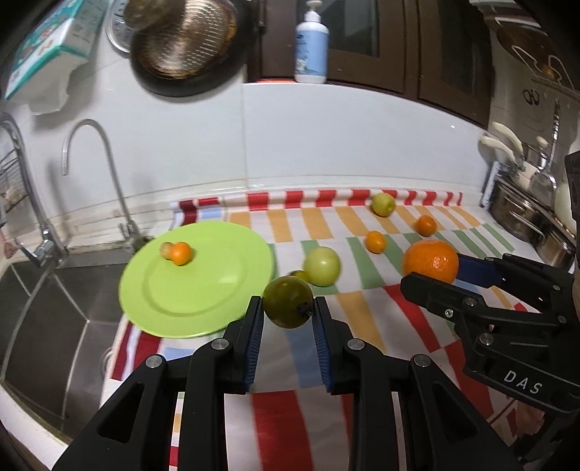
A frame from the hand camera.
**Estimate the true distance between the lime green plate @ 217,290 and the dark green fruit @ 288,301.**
183 millimetres

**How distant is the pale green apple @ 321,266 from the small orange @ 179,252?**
193 millimetres

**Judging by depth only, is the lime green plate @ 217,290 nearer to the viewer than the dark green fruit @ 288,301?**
no

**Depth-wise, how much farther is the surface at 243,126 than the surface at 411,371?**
292 millimetres

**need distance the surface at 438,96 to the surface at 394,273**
511 millimetres

